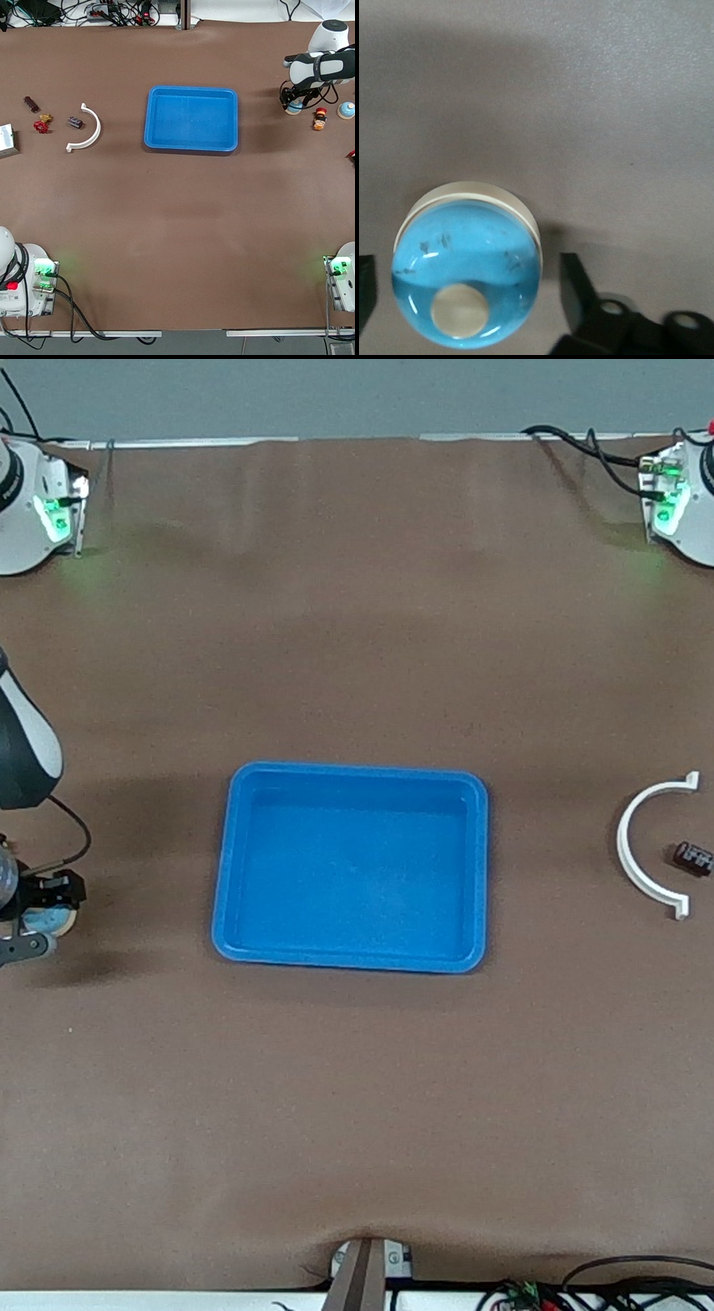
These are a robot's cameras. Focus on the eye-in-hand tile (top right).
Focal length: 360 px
the blue bell at (466,282) range from camera (cm) = 12
